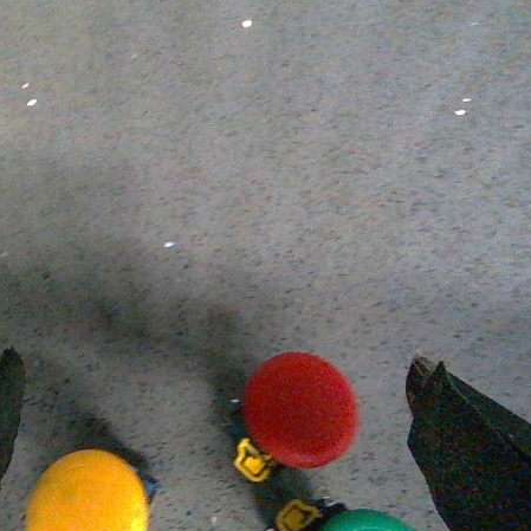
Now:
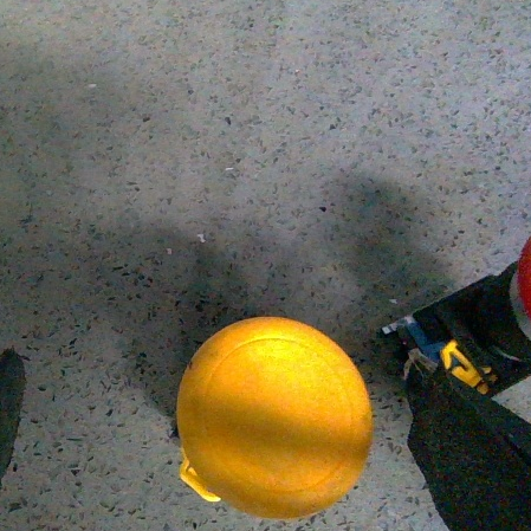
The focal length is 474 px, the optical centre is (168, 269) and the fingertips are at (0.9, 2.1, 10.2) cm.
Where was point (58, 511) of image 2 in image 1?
out of view
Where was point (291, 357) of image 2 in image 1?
[90, 484]
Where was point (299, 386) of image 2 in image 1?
[92, 504]
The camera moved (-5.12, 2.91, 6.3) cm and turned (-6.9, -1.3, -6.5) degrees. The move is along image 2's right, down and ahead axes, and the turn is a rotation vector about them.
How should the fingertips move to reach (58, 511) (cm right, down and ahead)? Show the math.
In image 1: out of view, so can't triangulate
Depth ≈ 14.8 cm
Right of the camera = (x - centre x) · depth / focal length = (58 - 168) · 14.8 / 474 = -3.4 cm
Down from the camera = (y - centre y) · depth / focal length = (511 - 269) · 14.8 / 474 = 7.6 cm
Offset = (right, down, depth) - fingertips = (-3.4, 7.6, 14.8) - (0.9, 2.1, 10.2) = (-4.3, 5.5, 4.6) cm
Is that point where the fingertips would close? no
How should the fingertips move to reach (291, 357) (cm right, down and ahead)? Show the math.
In image 1: (90, 484)
Lens distortion: small
Corrected for the turn = (90, 484) rotated by (6.9, 1.3, 6.5) degrees = (85, 409)
Parallax in x = 85 - 291 = -206 px
Pixels from centre = 85 - 168 = -83 px
Depth = (focal length · move right - pixels from centre · move ahead) / parallax = (474 · (-5.12) - (-83) · 6.3) / (-206) = (-2426.88 - (-522.9)) / (-206) = -1903.98 / (-206) = 9.2 cm
Right of the camera = (x - centre x) · depth / focal length = (291 - 168) · 9.2 / 474 = 2.4 cm
Down from the camera = (y - centre y) · depth / focal length = (357 - 269) · 9.2 / 474 = 1.7 cm
Offset = (right, down, depth) - fingertips = (2.4, 1.7, 9.2) - (0.9, 2.1, 10.2) = (1.5, -0.4, -1.0) cm
Is that point where the fingertips would close? yes
